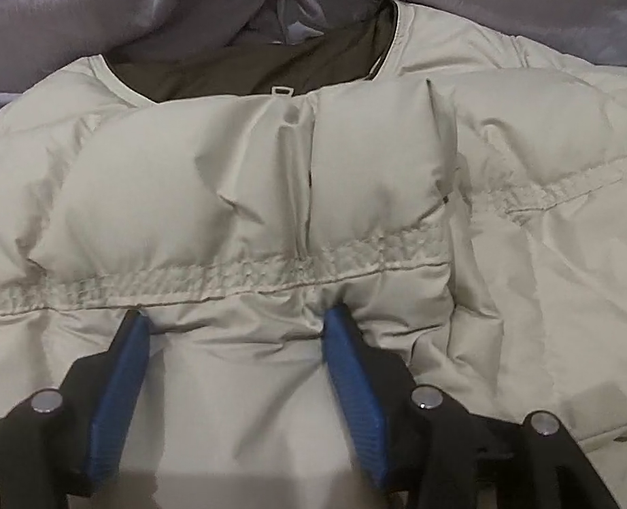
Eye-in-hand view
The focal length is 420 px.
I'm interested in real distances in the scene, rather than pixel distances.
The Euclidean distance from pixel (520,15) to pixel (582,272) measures 211 mm.
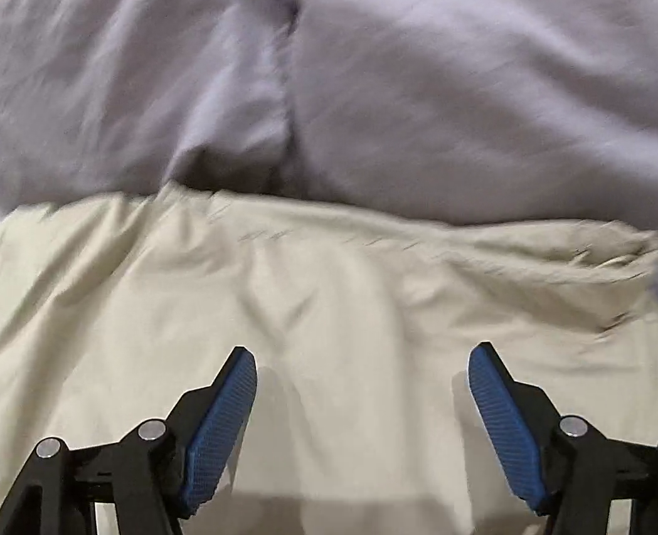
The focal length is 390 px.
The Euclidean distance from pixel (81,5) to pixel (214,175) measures 180 mm.
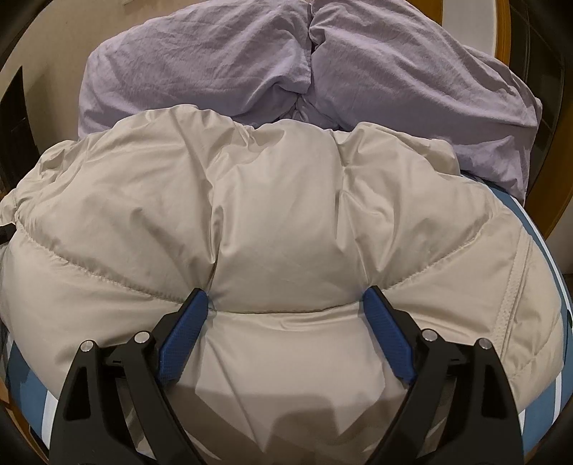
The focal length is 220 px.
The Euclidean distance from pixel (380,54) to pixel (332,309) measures 370 mm.
